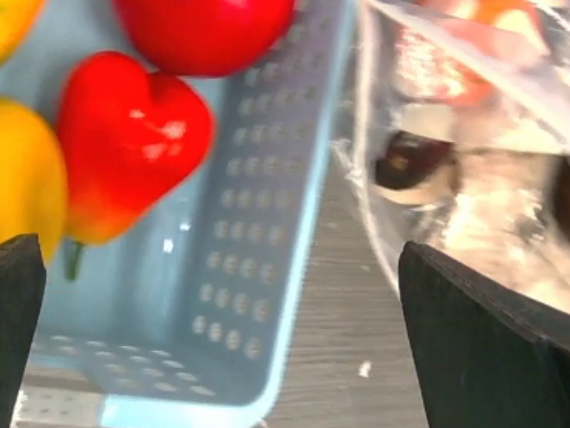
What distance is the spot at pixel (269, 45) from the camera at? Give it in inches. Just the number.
9.8

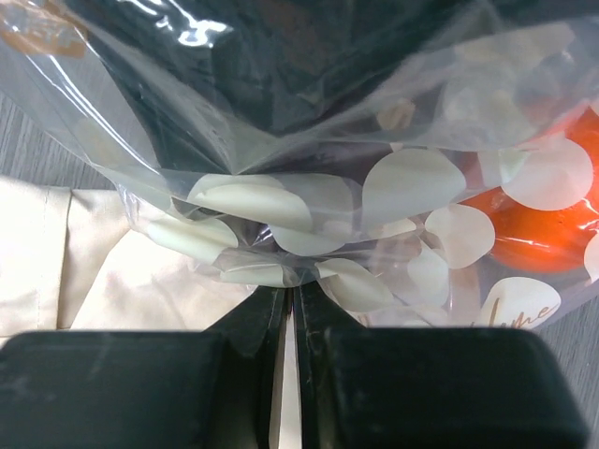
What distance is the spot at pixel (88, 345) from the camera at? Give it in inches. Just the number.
1.3

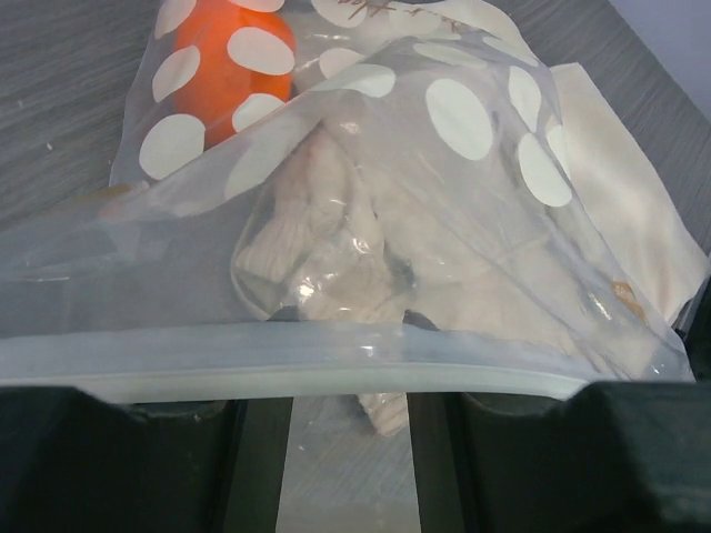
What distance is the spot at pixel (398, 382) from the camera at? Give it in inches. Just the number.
3.4

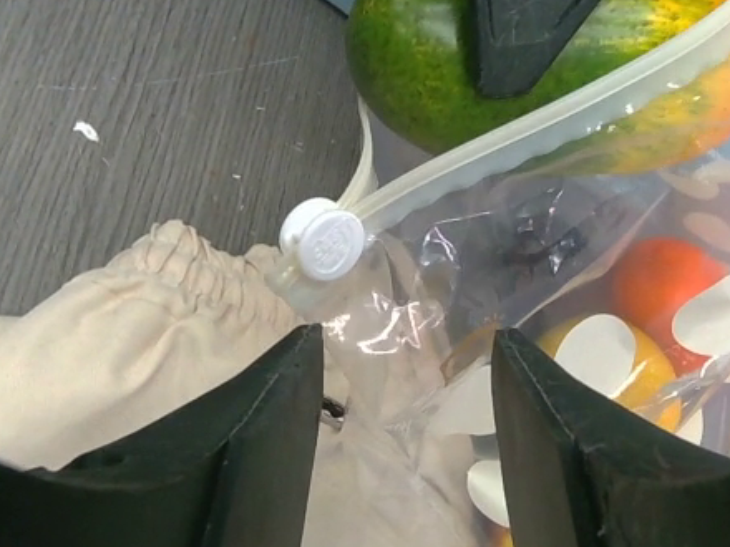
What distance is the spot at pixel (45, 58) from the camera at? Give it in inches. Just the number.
9.6

